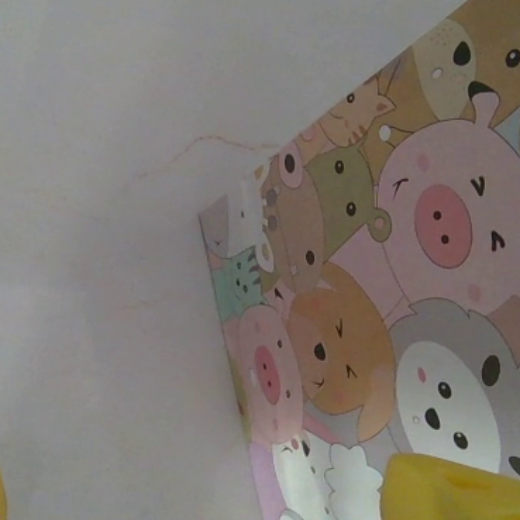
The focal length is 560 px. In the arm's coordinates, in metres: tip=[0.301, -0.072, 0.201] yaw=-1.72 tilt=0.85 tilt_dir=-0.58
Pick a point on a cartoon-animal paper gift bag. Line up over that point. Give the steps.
Cartoon-animal paper gift bag: pixel (423, 267)
Where the gripper would land: (19, 462)
Offset right in the picture: about 0.102 m
Offset up in the picture: about 0.062 m
Picture right, in the arm's axes = (cos(yaw), sin(yaw)) = (cos(-1.72), sin(-1.72)) = (-0.149, -0.989)
Picture up, in the arm's axes = (-sin(yaw), cos(yaw)) = (0.989, -0.149)
Move = offset right * picture right + offset up * picture up = 0.102 * (-0.149, -0.989) + 0.062 * (0.989, -0.149) = (0.046, -0.110) m
Target = tip + move = (0.301, -0.072) + (0.046, -0.110) = (0.347, -0.182) m
Length of the move = sqrt(0.046^2 + (-0.110)^2) = 0.119 m
Already lined up (within 0.02 m)? 0.119 >= 0.02, so no
